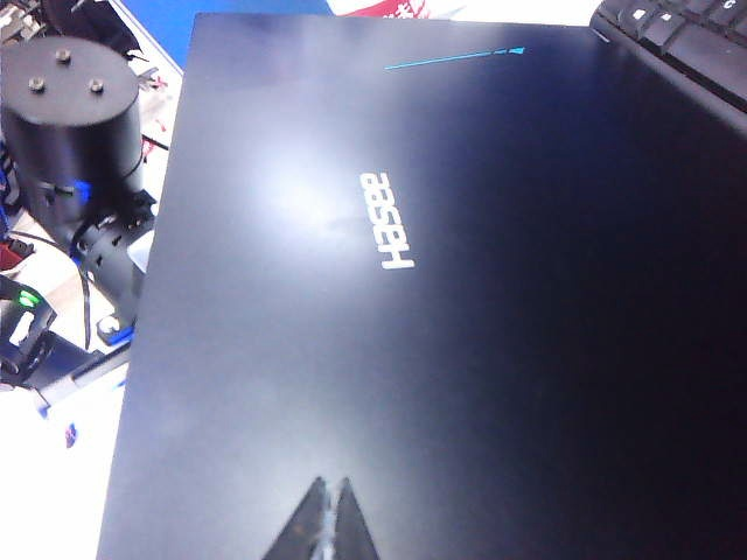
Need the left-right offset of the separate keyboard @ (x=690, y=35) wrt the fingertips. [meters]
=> right by 0.170
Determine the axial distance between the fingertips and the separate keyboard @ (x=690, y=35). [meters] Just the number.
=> 0.253
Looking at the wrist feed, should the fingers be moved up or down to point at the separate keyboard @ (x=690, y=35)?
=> up
